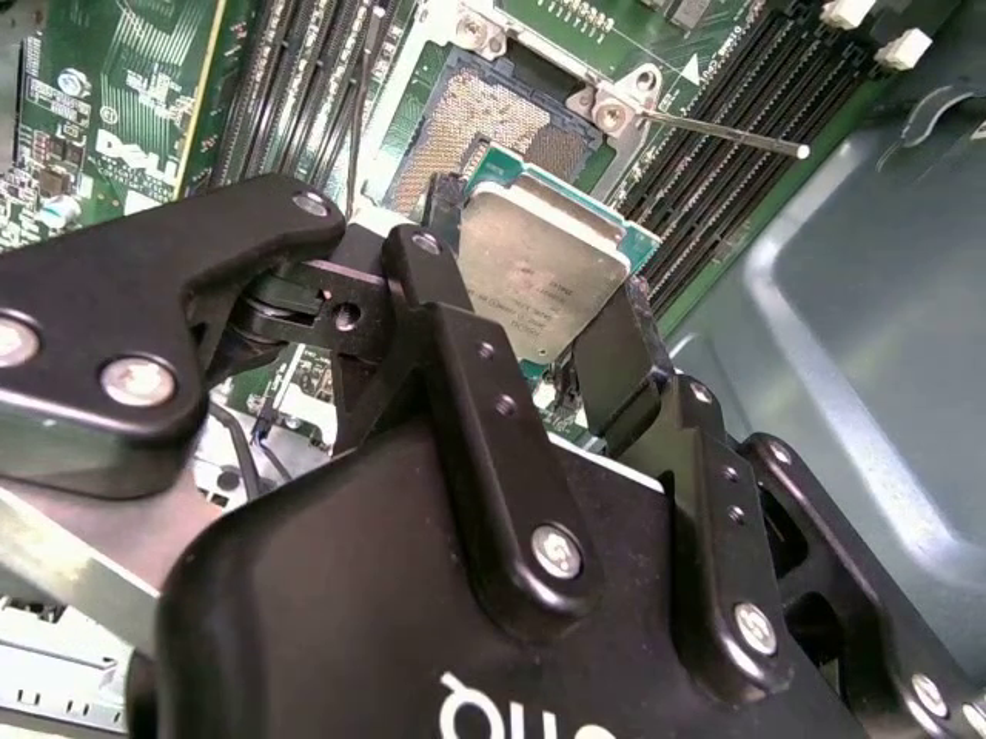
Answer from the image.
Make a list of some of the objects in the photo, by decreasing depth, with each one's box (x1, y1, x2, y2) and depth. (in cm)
metal CPU socket: [382, 51, 602, 214]; 17.8 cm
green computer motherboard: [0, 0, 958, 416]; 15.3 cm

